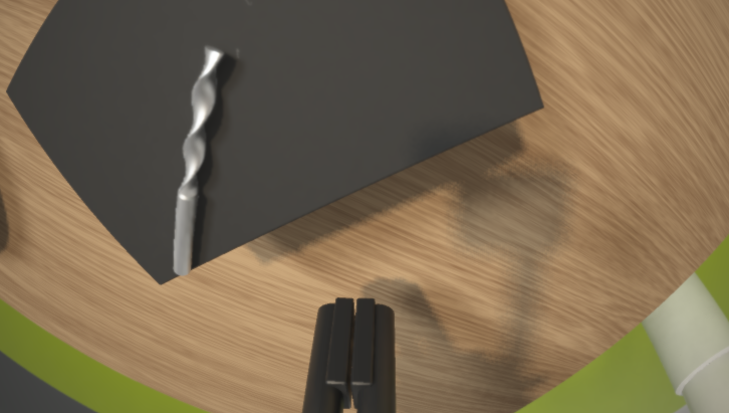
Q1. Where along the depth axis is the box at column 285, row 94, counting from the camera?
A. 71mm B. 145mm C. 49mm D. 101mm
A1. A.

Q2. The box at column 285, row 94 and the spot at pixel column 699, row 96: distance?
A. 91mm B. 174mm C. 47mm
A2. B.

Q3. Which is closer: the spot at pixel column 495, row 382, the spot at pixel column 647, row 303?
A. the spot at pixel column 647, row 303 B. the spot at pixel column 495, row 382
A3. A.

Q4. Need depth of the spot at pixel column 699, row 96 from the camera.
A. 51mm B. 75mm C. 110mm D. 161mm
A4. C.

